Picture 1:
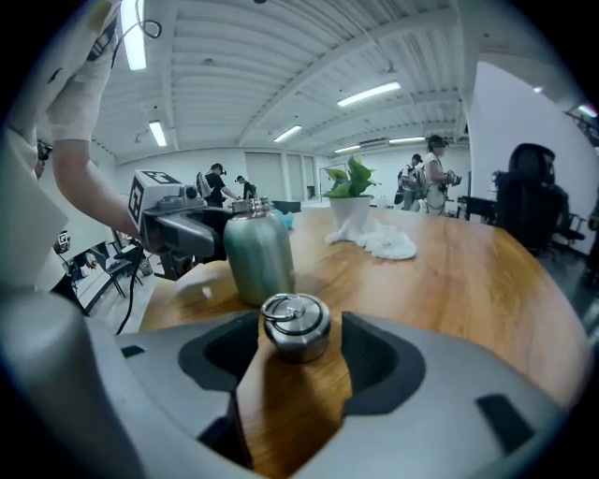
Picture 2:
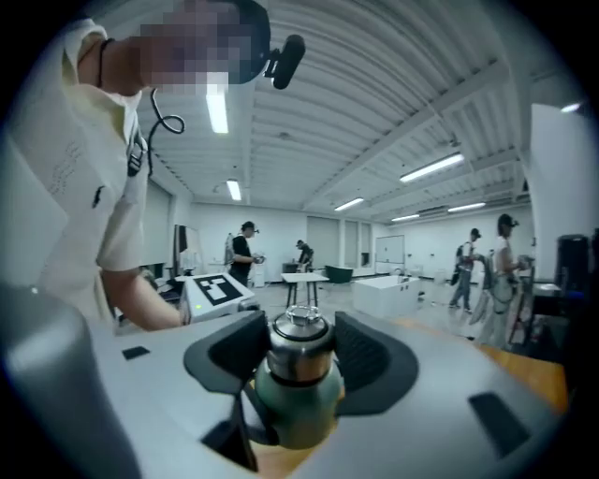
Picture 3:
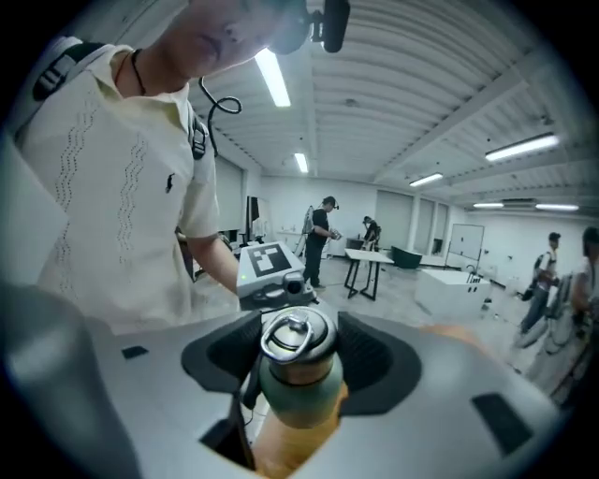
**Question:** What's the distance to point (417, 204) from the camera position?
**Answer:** 366.9 cm

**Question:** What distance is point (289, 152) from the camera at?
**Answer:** 313.3 cm

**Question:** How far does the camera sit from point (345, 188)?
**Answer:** 412.2 cm

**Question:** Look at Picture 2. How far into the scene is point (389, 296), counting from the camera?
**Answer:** 230.6 cm

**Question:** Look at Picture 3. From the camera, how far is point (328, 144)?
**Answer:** 262.2 cm

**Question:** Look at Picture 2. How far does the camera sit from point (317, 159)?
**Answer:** 241.8 cm

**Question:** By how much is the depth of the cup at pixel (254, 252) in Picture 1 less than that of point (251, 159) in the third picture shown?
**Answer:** 347.4 cm

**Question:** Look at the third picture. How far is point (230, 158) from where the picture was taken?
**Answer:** 283.8 cm

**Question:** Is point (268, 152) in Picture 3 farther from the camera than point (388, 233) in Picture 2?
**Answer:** No

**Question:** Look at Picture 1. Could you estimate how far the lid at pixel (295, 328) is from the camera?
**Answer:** 7.9 cm

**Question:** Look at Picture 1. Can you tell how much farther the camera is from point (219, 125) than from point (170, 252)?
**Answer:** 230.6 cm

